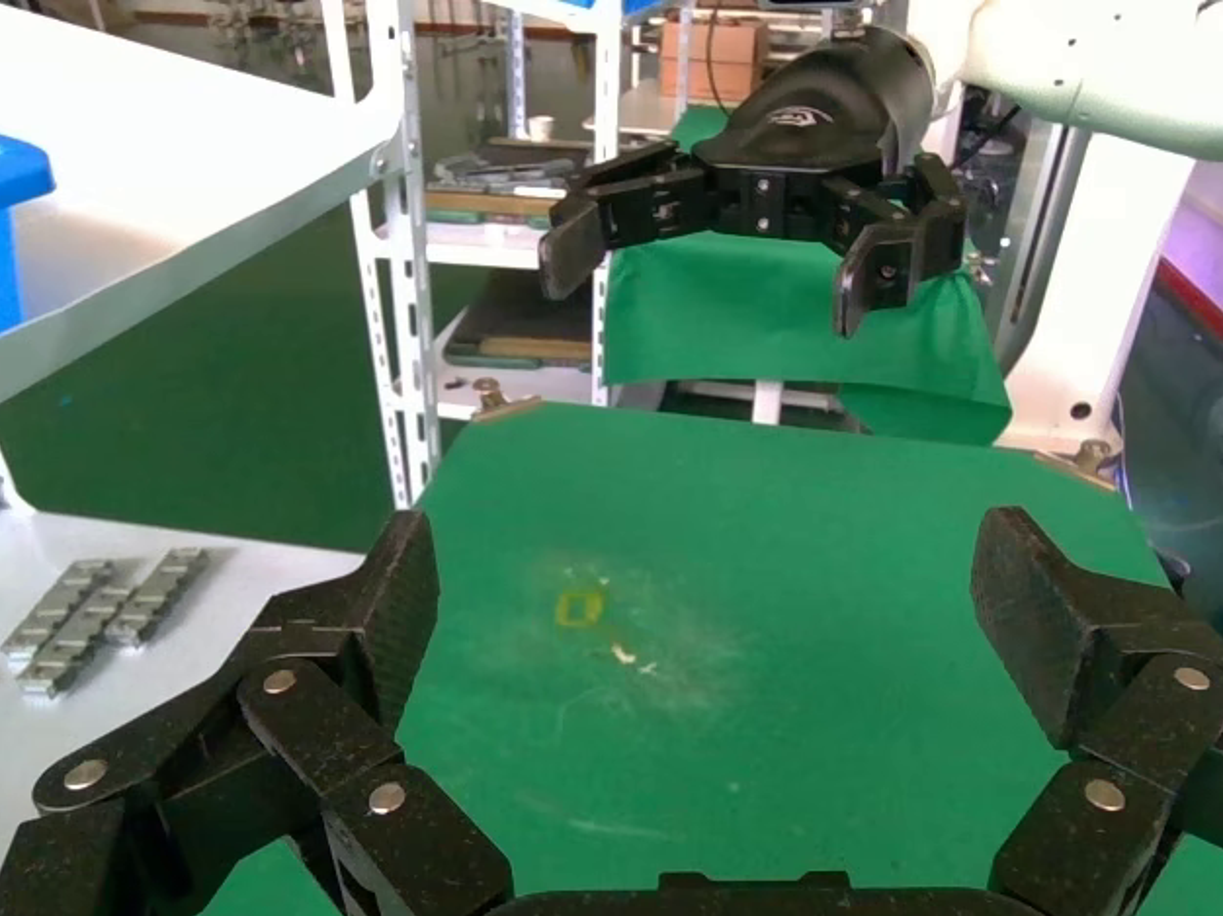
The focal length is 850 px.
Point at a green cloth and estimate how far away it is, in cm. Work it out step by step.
Location: (717, 311)
Edge pixels: (610, 292), (1000, 369)
Size in the image = √((1000 − 610)² + (369 − 292)²) = 398 px
True size ≈ 75.6 cm
Depth = focal length × true size / size in the image = 850 × 75.6 / 398 = 161.5 cm
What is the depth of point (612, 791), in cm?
51.0
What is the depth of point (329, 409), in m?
2.776
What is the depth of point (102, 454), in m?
2.483
